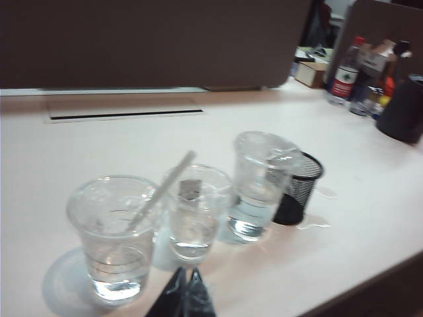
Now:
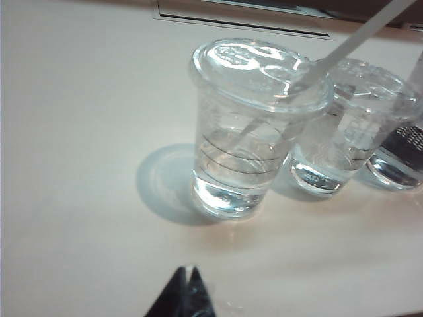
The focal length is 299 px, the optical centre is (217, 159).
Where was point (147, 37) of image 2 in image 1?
[39, 145]
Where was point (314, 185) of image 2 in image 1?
[187, 256]
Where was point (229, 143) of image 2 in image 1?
[105, 258]
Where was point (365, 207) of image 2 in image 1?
[226, 263]
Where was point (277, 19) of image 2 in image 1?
[159, 102]
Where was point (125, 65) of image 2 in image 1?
[21, 179]
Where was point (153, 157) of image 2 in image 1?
[55, 266]
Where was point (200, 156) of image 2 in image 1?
[89, 266]
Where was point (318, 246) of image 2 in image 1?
hidden
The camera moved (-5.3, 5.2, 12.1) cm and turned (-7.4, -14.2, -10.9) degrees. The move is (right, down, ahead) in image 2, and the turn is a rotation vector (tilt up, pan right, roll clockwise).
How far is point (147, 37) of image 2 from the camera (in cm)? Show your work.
In image 1: (39, 145)
Lens distortion: small
Without the rotation = (39, 145) rotated by (7.4, 14.2, 10.9) degrees = (134, 85)
Parallax in y = 85 - 37 = 48 px
Pixels from centre = 85 - 159 = -74 px
Depth = (focal length × move down - pixels from centre × move ahead) / parallax = (299 × 5.2 - (-74) × 12.1) / 48 = (1554.8 - (-895.4)) / 48 = 2450.2 / 48 = 51.0 cm
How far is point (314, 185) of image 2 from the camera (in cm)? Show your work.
In image 1: (187, 256)
Lens distortion: small
Without the rotation = (187, 256) rotated by (7.4, 14.2, 10.9) degrees = (247, 215)
Parallax in x = 247 - 314 = -67 px
Pixels from centre = 247 - 217 = 30 px
Depth = (focal length × move right - pixels from centre × move ahead) / parallax = (299 × (-5.3) - 30 × 12.1) / (-67) = (-1584.7 - 363) / (-67) = -1947.7 / (-67) = 29.1 cm
